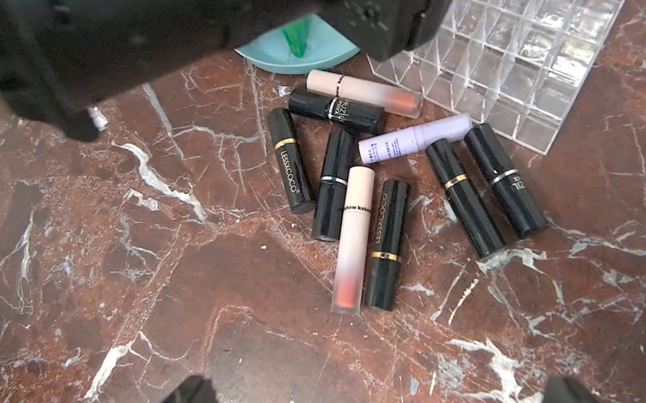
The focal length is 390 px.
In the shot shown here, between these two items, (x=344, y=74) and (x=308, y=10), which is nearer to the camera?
(x=308, y=10)

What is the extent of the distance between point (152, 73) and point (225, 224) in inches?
8.02

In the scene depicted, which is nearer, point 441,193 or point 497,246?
point 497,246

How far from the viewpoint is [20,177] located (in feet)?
1.32

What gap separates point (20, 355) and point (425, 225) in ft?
1.04

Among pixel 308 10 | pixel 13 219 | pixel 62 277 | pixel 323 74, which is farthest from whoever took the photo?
pixel 13 219

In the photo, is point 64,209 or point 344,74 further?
point 64,209

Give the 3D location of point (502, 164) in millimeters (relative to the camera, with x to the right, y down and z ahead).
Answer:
(117, -23, 241)

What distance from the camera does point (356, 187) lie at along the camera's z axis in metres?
0.27

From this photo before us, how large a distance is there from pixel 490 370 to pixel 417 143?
5.60 inches

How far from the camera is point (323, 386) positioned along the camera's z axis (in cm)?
26.1

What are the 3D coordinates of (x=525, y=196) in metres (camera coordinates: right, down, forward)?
(0.127, -0.003, 0.231)

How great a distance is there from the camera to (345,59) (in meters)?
0.32

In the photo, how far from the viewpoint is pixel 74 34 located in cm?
10.0

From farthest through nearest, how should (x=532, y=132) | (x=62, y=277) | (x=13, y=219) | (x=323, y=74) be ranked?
1. (x=13, y=219)
2. (x=62, y=277)
3. (x=323, y=74)
4. (x=532, y=132)

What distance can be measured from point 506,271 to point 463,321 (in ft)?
0.13

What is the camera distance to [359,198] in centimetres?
27.0

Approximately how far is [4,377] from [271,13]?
0.35m

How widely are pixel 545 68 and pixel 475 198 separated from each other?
10.3cm

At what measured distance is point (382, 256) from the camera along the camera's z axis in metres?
0.25

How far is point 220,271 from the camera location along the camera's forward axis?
1.010 feet

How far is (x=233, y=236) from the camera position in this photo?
0.31m

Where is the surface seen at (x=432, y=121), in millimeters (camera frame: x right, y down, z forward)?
(84, -57, 286)
